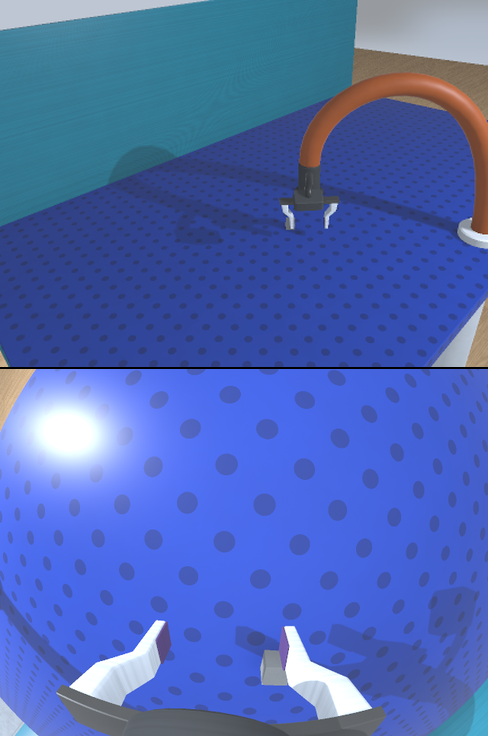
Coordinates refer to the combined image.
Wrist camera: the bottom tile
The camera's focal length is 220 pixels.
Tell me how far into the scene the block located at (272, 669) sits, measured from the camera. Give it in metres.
0.147m
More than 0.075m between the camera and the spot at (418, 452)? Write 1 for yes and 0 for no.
1
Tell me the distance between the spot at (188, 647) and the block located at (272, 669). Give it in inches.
2.8in
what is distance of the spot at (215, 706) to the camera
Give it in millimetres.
187mm
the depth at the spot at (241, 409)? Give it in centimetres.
12.3cm
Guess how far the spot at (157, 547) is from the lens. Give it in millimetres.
147mm
